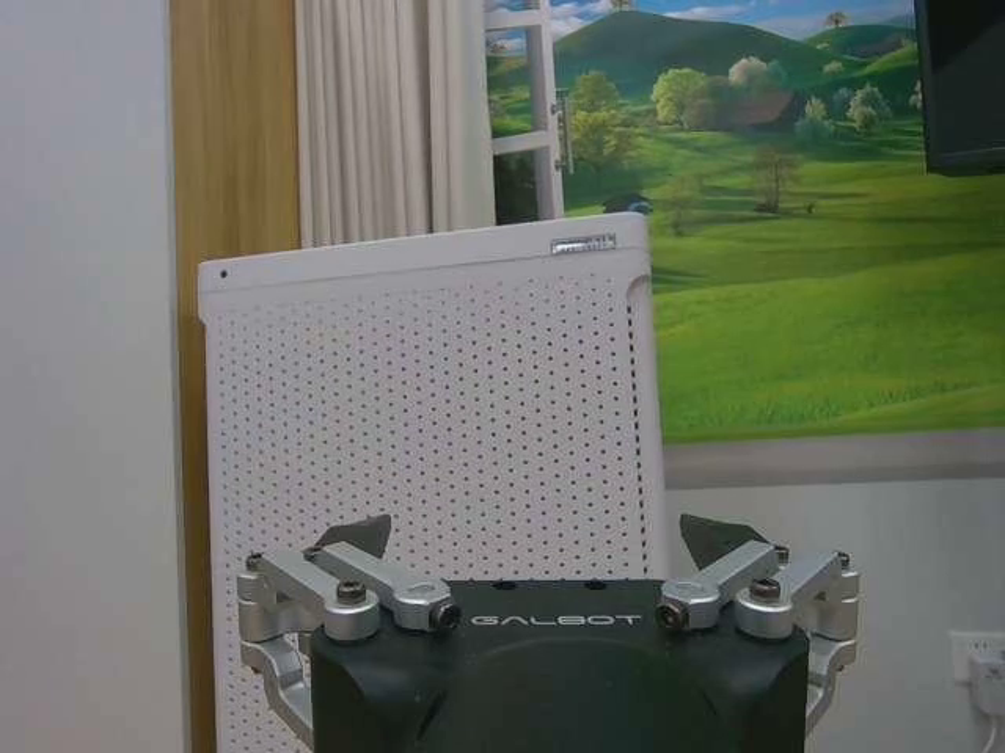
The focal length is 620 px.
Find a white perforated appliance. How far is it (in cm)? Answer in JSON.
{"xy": [456, 383], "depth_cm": 69.2}
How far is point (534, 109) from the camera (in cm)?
119.8
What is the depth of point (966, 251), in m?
1.042
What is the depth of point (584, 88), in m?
1.180
